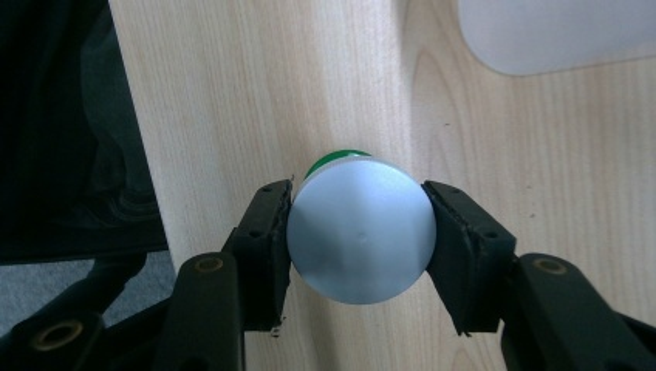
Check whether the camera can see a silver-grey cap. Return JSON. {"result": true}
